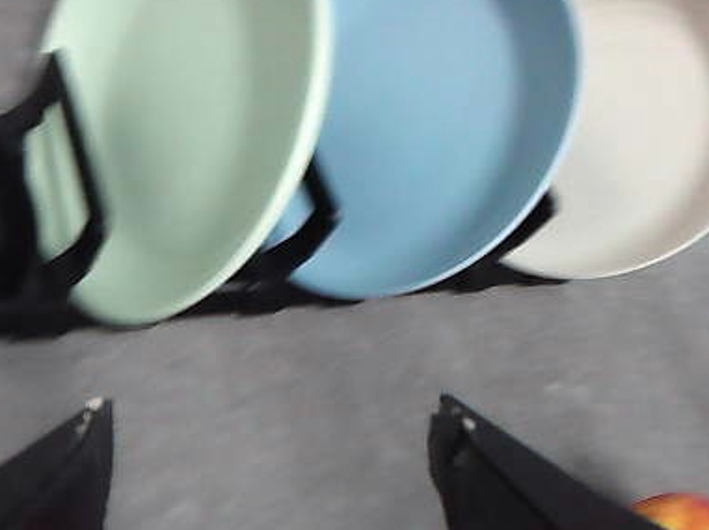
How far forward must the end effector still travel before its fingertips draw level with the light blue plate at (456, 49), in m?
Approx. 0.335 m
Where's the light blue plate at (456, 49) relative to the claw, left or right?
Right
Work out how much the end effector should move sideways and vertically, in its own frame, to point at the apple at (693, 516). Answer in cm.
Right: 20.8 cm; down: 19.8 cm
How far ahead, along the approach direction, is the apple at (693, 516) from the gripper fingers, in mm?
Approx. 237 mm
